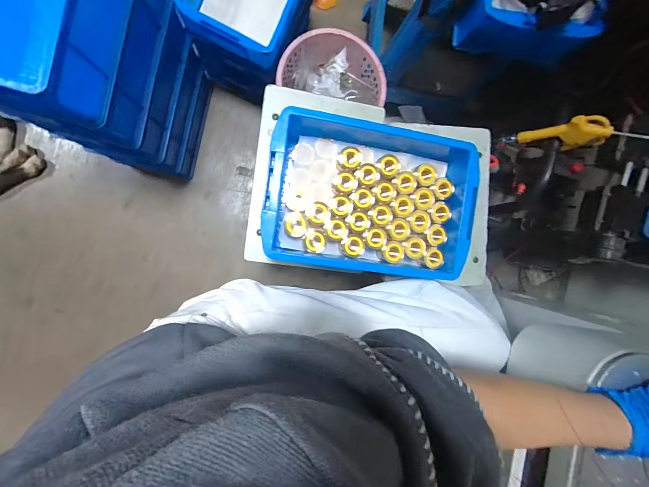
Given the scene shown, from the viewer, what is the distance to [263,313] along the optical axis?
42.1 cm

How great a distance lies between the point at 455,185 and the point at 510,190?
32.7cm

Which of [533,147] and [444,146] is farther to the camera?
[533,147]

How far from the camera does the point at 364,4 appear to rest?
1.036 metres

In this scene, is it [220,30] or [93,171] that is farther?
[93,171]

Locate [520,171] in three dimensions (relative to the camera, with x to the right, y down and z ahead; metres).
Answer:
(0.495, -0.183, 0.731)

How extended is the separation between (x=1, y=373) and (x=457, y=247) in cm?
130.0

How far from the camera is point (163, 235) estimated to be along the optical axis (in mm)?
939

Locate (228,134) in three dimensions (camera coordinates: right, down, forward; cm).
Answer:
(-31.8, -36.1, 96.0)

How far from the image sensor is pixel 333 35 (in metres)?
0.749

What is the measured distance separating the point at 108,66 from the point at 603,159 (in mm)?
994

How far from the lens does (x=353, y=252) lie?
498 millimetres

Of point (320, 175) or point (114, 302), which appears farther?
point (114, 302)

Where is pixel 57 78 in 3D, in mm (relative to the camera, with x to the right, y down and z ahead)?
(-355, -220, 384)

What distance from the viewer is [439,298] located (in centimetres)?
47.6

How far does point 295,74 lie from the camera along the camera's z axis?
81.5cm

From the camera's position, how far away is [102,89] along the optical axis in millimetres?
462

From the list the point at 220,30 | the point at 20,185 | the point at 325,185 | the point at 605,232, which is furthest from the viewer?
the point at 20,185

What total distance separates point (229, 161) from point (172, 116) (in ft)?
0.809

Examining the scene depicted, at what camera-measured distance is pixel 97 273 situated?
0.931m

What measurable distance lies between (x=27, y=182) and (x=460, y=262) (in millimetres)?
1236

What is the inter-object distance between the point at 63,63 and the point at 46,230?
0.792 m

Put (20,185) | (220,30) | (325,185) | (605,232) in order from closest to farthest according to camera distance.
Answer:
(325,185), (605,232), (220,30), (20,185)
